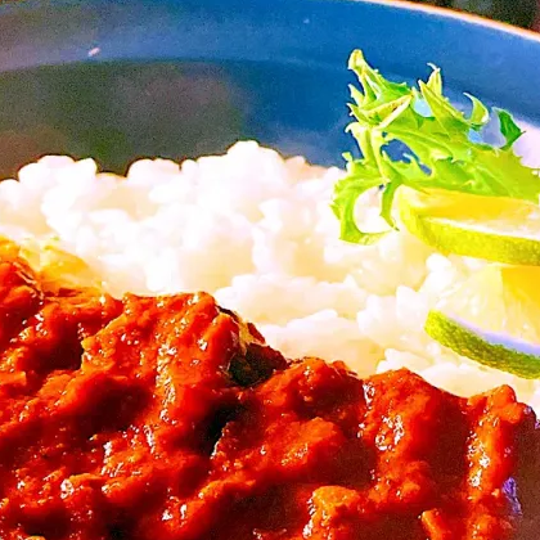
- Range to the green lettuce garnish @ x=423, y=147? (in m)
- 0.315 metres, roughly.
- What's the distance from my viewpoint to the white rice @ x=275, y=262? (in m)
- It's roughly 0.338 metres from the lens.
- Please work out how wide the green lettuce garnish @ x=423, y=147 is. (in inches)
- 1.3 inches or so.
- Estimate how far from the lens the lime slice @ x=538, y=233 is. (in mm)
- That's 299 millimetres.
